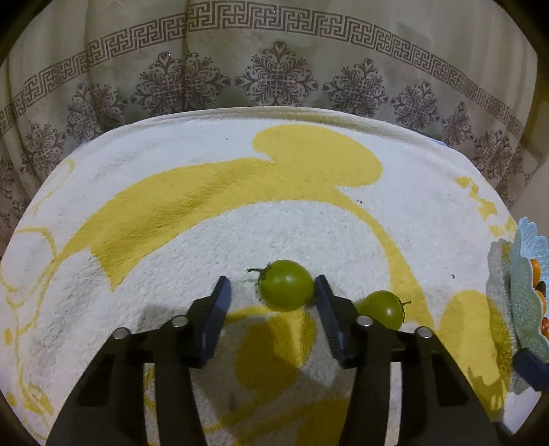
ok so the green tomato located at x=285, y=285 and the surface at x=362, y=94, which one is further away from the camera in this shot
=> the surface at x=362, y=94
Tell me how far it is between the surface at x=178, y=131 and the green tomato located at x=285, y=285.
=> 0.234 m
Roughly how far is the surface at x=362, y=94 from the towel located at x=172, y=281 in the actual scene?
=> 0.418 m
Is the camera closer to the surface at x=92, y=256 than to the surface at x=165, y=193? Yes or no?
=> yes
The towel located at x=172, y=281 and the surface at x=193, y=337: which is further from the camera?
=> the towel located at x=172, y=281
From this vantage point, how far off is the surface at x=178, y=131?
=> 0.232 m
